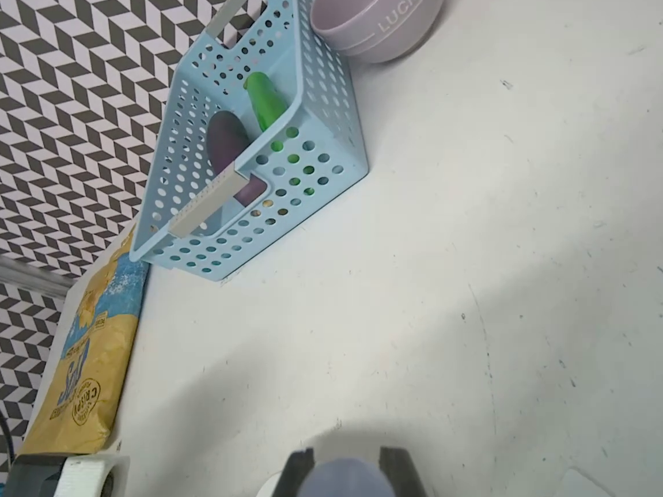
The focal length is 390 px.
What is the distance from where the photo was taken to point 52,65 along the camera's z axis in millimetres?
486

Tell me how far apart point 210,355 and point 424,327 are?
20.4 cm

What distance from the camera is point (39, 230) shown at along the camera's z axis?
68.0 cm

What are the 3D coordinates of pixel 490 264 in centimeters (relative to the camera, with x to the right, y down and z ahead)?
(8.0, 0.7, 19.7)

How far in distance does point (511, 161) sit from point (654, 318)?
0.095 metres

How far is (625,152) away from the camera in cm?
17.5

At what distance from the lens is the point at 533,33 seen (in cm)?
23.0

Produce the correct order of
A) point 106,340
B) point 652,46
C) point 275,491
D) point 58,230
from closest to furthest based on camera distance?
point 275,491 → point 652,46 → point 106,340 → point 58,230

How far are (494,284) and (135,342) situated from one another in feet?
1.335

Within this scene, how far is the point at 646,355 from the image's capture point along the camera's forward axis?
0.146 metres

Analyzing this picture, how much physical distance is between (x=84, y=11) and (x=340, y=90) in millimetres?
370

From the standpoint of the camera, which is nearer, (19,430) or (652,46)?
(652,46)

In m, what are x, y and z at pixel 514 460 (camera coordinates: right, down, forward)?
(0.074, 0.081, 0.161)

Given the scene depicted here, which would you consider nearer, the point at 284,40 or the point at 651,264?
the point at 651,264

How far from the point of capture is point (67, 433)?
0.419 m

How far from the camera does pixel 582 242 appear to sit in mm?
173

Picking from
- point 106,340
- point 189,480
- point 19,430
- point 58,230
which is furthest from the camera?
point 58,230

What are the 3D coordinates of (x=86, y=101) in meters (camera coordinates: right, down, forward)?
(-0.343, -0.193, 0.529)

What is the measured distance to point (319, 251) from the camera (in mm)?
289

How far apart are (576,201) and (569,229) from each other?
0.013 m

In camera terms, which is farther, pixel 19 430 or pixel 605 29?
pixel 19 430

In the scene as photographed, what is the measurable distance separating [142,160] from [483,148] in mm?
562

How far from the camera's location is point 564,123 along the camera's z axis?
0.650 ft
